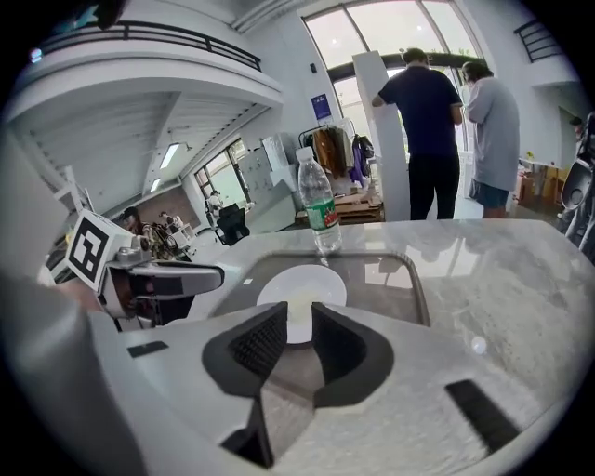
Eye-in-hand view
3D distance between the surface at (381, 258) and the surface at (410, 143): 100.6 cm
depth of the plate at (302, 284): 25.7 cm
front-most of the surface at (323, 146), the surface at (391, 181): The surface at (391, 181)
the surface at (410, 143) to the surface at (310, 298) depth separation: 48.6 cm
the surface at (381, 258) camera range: 25.6 cm
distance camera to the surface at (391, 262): 23.8 cm
